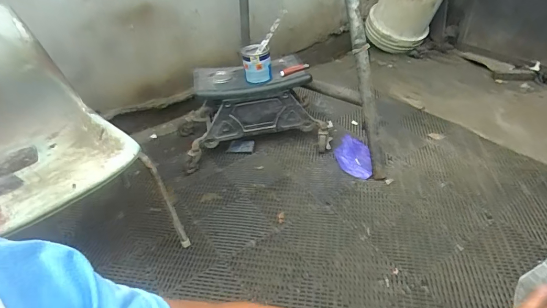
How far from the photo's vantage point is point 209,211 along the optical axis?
4.259 ft

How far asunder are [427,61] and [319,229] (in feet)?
4.928

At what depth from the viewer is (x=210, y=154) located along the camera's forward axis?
1516mm

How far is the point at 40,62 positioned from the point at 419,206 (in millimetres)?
1244

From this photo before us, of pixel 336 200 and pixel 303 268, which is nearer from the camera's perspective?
pixel 303 268

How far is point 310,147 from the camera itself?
5.045 ft

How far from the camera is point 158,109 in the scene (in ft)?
6.162

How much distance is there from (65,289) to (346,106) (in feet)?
5.829

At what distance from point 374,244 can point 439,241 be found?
19.8 centimetres

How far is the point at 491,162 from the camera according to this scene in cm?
140.8

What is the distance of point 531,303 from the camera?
15.83 inches

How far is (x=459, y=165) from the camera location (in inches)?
55.14

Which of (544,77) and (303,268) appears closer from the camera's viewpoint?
(303,268)

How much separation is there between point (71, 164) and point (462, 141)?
145.9 centimetres

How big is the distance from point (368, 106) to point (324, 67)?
3.642ft

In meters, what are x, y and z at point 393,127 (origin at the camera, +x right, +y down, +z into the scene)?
(0.572, -0.129, 1.712)

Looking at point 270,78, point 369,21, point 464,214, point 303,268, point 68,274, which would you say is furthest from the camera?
point 369,21

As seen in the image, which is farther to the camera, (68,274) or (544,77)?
(544,77)

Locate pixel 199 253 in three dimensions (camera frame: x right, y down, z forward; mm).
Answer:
(-235, 315, 1139)

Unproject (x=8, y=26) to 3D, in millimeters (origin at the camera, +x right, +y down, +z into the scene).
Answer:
(-691, -332, 934)

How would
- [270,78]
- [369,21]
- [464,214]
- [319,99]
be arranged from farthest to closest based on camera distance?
1. [369,21]
2. [319,99]
3. [270,78]
4. [464,214]

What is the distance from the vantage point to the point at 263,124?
1.430m

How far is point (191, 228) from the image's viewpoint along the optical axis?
1241mm
